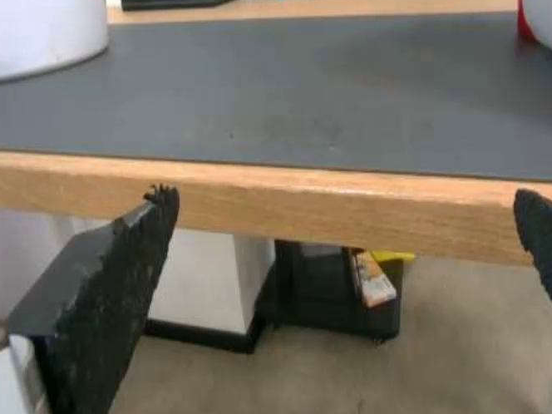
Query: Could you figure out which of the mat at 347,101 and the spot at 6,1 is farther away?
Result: the spot at 6,1
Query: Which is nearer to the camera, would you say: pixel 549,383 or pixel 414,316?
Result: pixel 549,383
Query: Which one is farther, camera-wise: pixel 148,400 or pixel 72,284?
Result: pixel 148,400
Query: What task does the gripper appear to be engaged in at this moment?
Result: Approaching a table, holding nothing
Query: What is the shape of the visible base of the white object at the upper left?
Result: Rounded
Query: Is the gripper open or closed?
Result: The gripper is open, with its two fingers spread widely apart.
